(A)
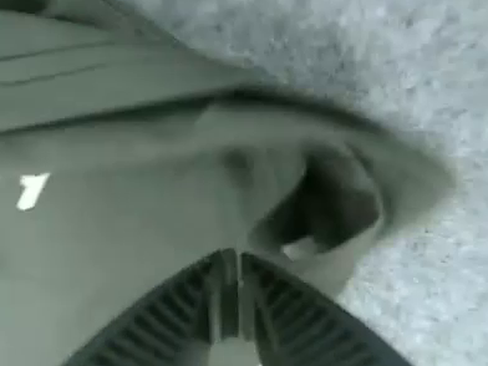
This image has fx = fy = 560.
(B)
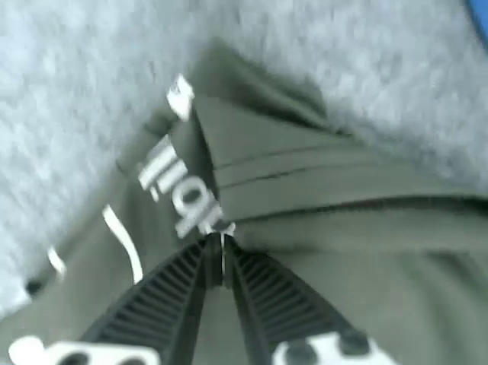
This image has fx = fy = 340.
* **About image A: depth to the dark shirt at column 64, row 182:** 17.1 centimeters
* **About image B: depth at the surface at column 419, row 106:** 13.5 centimeters
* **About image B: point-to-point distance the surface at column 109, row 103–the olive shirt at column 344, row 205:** 10.7 centimeters
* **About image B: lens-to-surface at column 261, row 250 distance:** 12.4 centimeters
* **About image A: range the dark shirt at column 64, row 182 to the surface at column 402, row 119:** 10.5 centimeters
